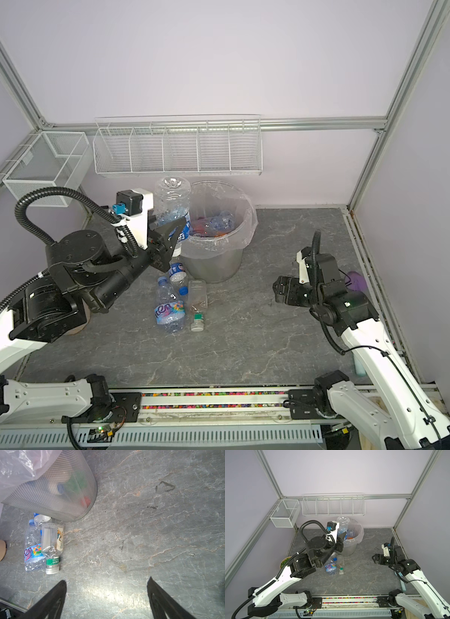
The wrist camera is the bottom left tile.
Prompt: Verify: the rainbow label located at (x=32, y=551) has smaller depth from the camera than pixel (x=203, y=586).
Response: nope

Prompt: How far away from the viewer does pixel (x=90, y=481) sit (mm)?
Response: 293 mm, roughly.

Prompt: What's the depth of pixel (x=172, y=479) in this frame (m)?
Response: That's 0.274 m.

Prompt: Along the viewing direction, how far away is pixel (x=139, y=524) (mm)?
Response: Roughly 283 mm.

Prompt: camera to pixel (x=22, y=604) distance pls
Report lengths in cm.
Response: 37.2 cm or so.

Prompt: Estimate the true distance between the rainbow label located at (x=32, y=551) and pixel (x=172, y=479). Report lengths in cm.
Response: Just about 51.2 cm.

